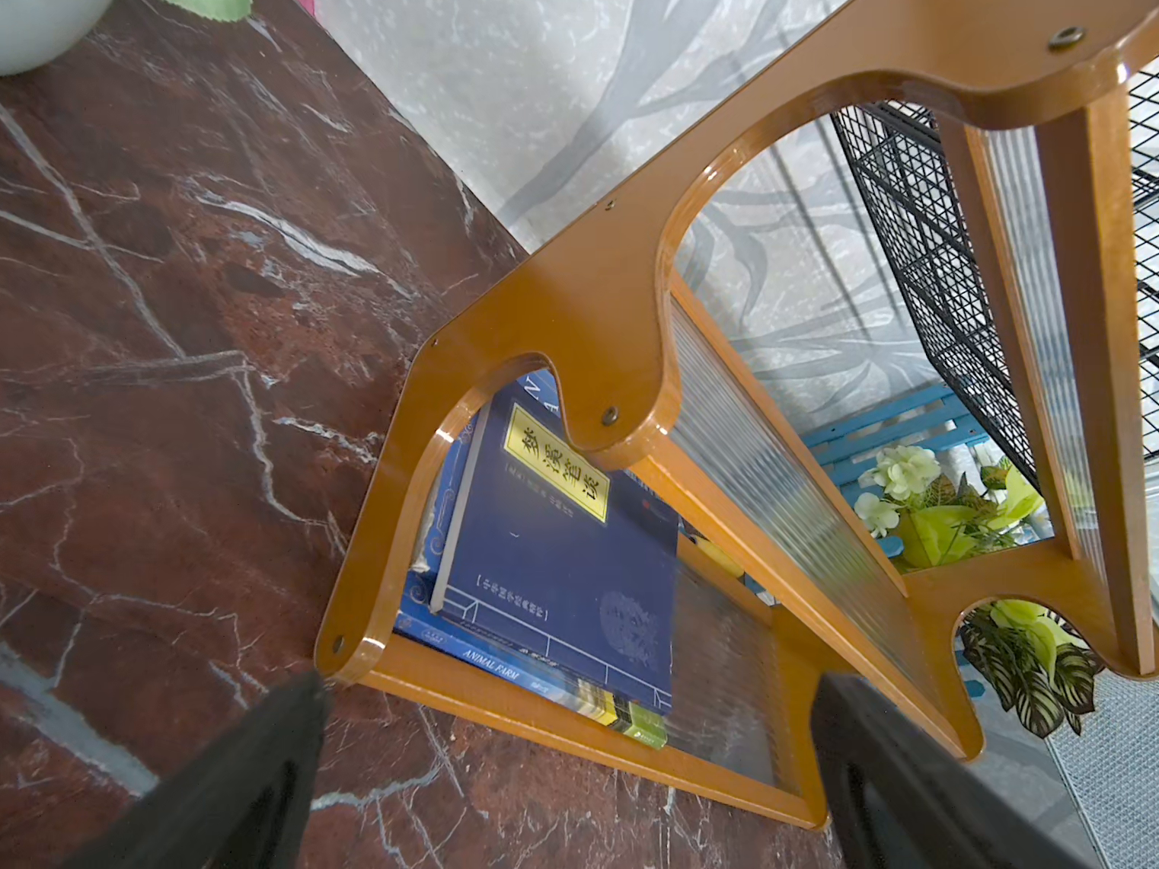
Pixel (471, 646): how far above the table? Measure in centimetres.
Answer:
3.2
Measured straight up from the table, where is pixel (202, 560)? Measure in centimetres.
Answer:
0.0
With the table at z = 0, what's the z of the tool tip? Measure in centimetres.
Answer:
15.9
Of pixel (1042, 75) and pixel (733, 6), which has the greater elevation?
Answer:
pixel (1042, 75)
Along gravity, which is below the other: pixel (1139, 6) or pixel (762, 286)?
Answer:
pixel (762, 286)
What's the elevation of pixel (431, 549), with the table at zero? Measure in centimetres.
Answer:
4.0
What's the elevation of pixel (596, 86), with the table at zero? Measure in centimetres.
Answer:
12.7
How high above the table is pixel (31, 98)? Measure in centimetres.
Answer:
0.0
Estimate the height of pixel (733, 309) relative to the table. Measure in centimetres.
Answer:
11.7
